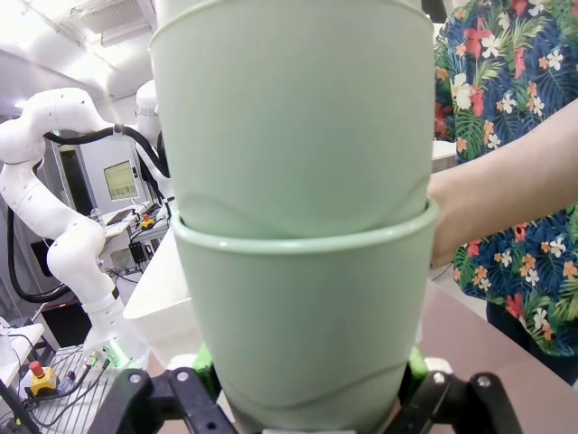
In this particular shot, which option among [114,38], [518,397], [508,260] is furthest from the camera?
[114,38]

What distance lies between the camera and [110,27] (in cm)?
267.5

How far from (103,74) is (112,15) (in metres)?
1.75

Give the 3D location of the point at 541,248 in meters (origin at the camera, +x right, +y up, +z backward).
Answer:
(0.412, -0.029, -0.421)

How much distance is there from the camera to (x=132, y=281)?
229.4 cm

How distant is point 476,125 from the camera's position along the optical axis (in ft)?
1.62

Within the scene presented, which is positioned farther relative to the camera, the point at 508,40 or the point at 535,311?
the point at 535,311

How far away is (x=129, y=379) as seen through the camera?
8.9 centimetres

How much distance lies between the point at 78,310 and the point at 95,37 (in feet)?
9.79

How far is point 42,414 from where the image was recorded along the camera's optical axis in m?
0.61

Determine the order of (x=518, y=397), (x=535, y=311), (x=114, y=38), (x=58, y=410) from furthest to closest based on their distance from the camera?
(x=114, y=38) > (x=58, y=410) > (x=535, y=311) > (x=518, y=397)

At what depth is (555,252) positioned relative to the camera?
392 mm

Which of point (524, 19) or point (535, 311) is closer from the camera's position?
point (524, 19)

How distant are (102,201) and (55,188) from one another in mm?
1519

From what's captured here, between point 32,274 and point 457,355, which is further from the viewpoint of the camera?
point 32,274

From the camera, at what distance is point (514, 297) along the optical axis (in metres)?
0.50

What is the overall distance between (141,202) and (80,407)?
265.2cm

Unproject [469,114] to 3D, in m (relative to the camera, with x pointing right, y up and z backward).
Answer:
(0.326, 0.211, -0.503)

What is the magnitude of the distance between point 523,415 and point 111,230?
2.62m

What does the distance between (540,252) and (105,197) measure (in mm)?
3748

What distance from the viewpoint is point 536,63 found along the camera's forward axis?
13.25 inches

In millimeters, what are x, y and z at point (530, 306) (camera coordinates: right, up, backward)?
(423, -133, -452)

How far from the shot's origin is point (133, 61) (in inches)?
153.65
